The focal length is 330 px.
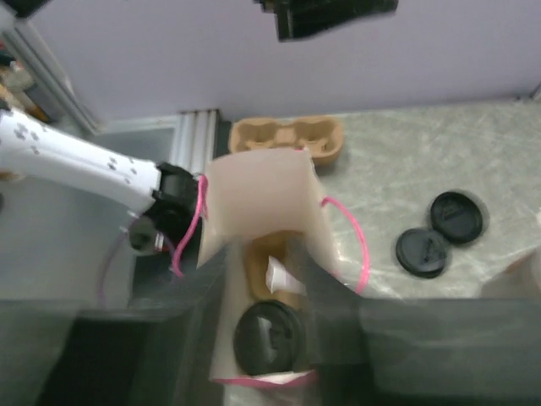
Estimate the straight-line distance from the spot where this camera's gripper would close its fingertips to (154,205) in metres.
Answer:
0.38

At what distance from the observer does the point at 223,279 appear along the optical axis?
9.7 cm

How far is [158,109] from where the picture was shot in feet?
2.46

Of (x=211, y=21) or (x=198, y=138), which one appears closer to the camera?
(x=211, y=21)

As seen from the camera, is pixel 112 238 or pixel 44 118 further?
pixel 44 118

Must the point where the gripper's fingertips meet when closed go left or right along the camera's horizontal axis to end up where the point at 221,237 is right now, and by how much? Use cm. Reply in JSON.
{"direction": "left", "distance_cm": 6.6}

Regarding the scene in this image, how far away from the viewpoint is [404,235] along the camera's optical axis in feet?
1.87

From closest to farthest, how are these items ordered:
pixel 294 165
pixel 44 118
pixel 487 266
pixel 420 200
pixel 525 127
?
pixel 294 165 < pixel 487 266 < pixel 420 200 < pixel 525 127 < pixel 44 118

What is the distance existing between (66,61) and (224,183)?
0.49 meters

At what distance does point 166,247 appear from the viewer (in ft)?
1.96

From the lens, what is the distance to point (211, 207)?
368 millimetres

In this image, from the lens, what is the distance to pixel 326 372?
2.27 inches

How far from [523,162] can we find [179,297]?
2.490ft

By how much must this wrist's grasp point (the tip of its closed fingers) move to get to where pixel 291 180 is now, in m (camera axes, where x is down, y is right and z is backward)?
(-0.043, 0.023, -0.254)

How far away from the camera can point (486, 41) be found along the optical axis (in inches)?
25.13

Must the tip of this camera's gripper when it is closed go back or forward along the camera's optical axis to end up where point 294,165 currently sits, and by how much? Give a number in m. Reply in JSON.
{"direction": "forward", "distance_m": 0.232}

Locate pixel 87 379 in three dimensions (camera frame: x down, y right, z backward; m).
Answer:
(0.020, -0.021, -0.037)

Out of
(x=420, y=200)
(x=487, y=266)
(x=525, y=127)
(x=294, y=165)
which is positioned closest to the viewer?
(x=294, y=165)

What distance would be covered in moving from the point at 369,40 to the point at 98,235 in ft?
2.08

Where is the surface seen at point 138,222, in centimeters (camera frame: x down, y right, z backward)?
(3.8, -25.2, -60.2)

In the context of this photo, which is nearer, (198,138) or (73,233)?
(73,233)

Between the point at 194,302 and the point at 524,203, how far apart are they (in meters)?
0.70

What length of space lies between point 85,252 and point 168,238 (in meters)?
0.18

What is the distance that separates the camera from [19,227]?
0.65 metres

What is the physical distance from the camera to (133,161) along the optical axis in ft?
1.54

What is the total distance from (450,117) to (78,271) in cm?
80.2

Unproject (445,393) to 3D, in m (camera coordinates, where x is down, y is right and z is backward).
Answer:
(0.017, 0.015, -0.029)
